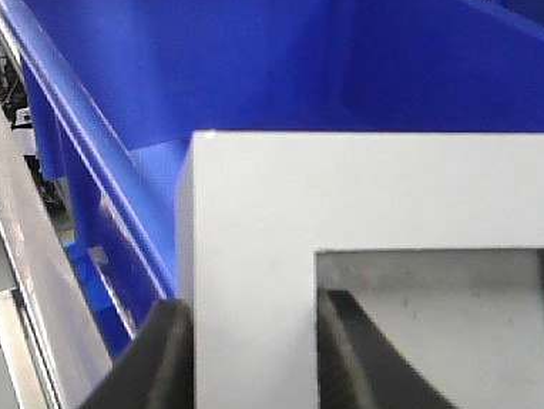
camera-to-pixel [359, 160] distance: 118mm
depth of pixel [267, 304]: 112mm
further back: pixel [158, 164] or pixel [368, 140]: pixel [158, 164]
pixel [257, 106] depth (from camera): 688mm
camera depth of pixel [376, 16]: 651mm
